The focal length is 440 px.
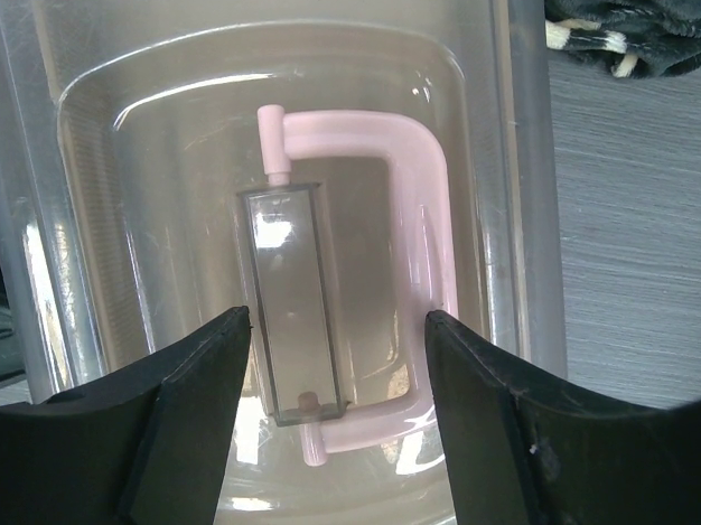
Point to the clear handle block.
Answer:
[290,307]

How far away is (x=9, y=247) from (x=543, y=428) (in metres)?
0.16

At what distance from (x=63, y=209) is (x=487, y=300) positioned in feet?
0.50

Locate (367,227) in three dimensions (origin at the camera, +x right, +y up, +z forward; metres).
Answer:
(0.006, 0.012, 0.158)

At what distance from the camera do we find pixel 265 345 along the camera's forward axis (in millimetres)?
140

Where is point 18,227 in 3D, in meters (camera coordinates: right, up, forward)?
(-0.106, 0.011, 0.137)

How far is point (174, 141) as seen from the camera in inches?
6.44

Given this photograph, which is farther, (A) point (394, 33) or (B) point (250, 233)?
(A) point (394, 33)

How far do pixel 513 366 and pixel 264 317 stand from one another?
0.252ft

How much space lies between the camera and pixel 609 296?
37.8cm

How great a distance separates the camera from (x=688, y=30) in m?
0.29

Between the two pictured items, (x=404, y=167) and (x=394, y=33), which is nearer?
(x=404, y=167)

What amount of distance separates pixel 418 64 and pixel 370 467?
0.15 metres

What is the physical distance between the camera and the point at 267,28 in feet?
0.53

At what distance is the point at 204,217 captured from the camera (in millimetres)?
168

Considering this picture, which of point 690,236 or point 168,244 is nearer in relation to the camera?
point 168,244

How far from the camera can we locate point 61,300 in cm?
14.1

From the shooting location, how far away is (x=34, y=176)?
0.14 m

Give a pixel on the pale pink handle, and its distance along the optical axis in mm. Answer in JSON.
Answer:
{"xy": [421, 216], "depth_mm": 143}
